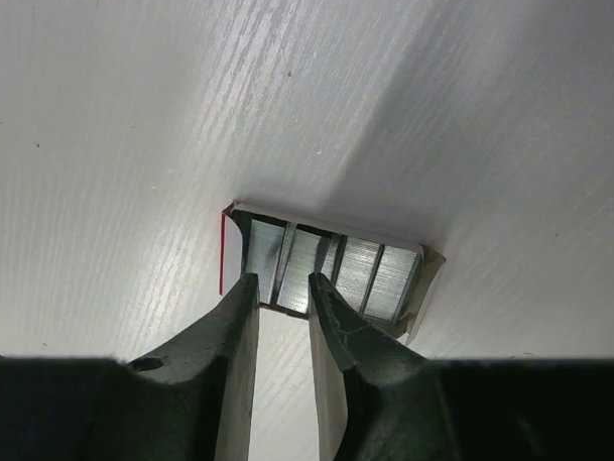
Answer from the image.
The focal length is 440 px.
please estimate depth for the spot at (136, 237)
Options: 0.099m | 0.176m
0.176m
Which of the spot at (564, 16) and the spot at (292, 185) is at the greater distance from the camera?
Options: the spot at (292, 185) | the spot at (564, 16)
the spot at (292, 185)
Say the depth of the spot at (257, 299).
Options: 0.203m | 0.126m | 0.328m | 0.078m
0.126m
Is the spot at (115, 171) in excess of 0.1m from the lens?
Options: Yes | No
Yes
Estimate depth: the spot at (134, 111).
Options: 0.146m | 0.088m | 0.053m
0.146m
